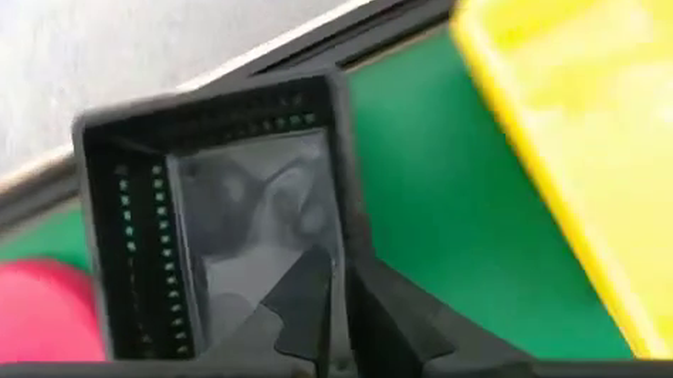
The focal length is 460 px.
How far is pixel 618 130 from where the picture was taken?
0.195 m

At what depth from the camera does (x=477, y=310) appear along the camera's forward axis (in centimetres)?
20.9

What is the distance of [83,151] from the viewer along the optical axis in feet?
0.551

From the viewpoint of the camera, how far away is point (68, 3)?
115.0 cm

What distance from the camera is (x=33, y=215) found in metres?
0.224

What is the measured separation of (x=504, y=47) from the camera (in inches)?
7.84

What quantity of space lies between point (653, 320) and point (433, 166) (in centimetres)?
10.7

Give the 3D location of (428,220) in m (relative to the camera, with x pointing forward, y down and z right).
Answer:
(0.211, 0.014, 0.040)

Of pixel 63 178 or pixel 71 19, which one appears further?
pixel 71 19

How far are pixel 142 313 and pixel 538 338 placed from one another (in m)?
0.169

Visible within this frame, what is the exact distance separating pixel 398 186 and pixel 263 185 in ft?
0.202

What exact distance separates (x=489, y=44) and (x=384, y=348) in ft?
0.359

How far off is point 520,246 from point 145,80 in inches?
44.44

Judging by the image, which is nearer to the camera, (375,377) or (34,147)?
(375,377)

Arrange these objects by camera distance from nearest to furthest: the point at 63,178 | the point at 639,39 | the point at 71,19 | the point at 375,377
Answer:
the point at 375,377 < the point at 639,39 < the point at 63,178 < the point at 71,19

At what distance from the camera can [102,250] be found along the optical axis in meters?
0.171

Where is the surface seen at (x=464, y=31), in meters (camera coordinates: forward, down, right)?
(0.151, -0.050, 0.041)

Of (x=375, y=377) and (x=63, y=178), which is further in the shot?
(x=63, y=178)

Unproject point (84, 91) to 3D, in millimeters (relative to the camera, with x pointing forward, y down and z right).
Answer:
(1154, -257, -667)

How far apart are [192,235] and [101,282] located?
0.174 ft

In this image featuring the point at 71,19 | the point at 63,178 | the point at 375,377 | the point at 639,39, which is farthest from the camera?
the point at 71,19

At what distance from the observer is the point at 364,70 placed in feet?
0.696

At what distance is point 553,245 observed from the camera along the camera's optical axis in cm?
20.5
